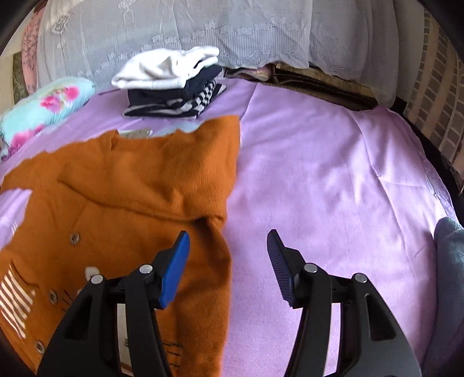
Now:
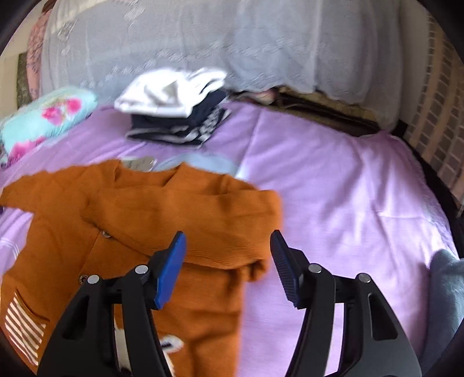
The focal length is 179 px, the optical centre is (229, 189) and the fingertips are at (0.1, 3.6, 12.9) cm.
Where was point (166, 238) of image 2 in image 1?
[159, 195]
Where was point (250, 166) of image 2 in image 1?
[245, 130]
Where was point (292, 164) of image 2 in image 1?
[287, 129]
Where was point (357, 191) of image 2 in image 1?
[355, 155]
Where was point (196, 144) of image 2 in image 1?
[192, 115]
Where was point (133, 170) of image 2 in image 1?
[129, 139]
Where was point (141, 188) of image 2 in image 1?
[137, 154]
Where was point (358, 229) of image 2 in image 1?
[358, 189]
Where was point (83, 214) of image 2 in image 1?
[80, 181]
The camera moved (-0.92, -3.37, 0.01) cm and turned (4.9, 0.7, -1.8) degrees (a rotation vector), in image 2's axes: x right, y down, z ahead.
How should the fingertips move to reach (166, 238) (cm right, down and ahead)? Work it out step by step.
In image 1: (159, 195)
Lens distortion: too large to triangulate
Depth ≈ 16.3 cm
Right of the camera ≈ -6.2 cm
Down from the camera ≈ 4.8 cm
From the fingertips = (right, down, depth) − fingertips = (-6.2, 4.8, 16.3) − (0.1, 3.6, 12.9) = (-6.3, 1.2, 3.4) cm
Would the fingertips close on that exact spot? no
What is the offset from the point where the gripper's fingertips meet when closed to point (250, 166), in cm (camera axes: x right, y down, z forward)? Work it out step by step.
In image 1: (245, 130)
Lens distortion: too large to triangulate
Depth ≈ 30.3 cm
Right of the camera = (x − centre x) × depth ÷ focal length = (250 − 229) × 30.3 ÷ 179 = 3.6 cm
Down from the camera = (y − centre y) × depth ÷ focal length = (166 − 189) × 30.3 ÷ 179 = -3.9 cm
From the fingertips = (right, down, depth) − fingertips = (3.6, -3.9, 30.3) − (0.1, 3.6, 12.9) = (3.5, -7.5, 17.4) cm
Would the fingertips close on that exact spot? no
